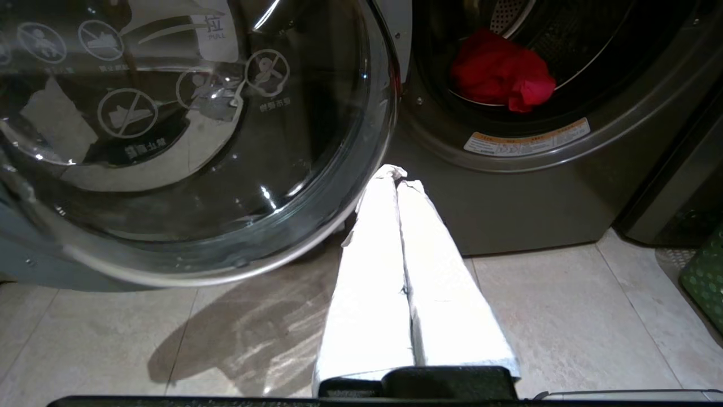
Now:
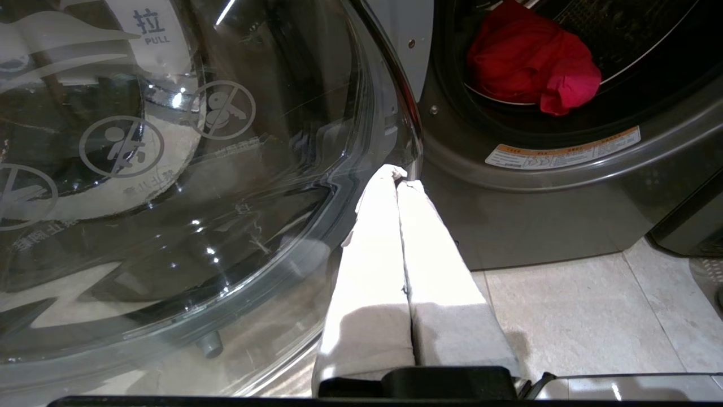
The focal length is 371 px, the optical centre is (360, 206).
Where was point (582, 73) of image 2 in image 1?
[539, 79]
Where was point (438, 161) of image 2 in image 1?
[426, 145]
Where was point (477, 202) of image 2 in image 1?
[459, 183]
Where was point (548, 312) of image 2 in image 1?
[530, 292]
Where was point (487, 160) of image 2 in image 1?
[465, 147]
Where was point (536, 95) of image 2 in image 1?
[505, 98]
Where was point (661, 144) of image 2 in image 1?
[604, 135]
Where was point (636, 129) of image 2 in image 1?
[584, 121]
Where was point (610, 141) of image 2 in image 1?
[565, 131]
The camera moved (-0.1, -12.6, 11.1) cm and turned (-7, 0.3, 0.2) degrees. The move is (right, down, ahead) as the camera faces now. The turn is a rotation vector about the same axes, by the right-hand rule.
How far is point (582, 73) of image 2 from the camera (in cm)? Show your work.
Same point in image 1: (539, 79)
Lens distortion: small
Without the rotation = (539, 79) rotated by (7, -0.3, -0.2) degrees = (545, 26)
Parallax in y = 26 - 73 = -47 px
Pixels from centre = 26 - 206 = -180 px
Depth = (focal length · move down - pixels from centre · move ahead) / parallax = (371 · (-12.6) - (-180) · 11.1) / (-47) = (-4674.6 - (-1998)) / (-47) = -2676.6 / (-47) = 56.9 cm
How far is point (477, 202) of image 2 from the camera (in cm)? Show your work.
Same point in image 1: (459, 183)
Lens distortion: small
Without the rotation = (459, 183) rotated by (7, -0.3, -0.2) degrees = (458, 137)
Parallax in y = 137 - 202 = -65 px
Pixels from centre = 137 - 206 = -69 px
Depth = (focal length · move down - pixels from centre · move ahead) / parallax = (371 · (-12.6) - (-69) · 11.1) / (-65) = (-4674.6 - (-765.9)) / (-65) = -3908.7 / (-65) = 60.1 cm
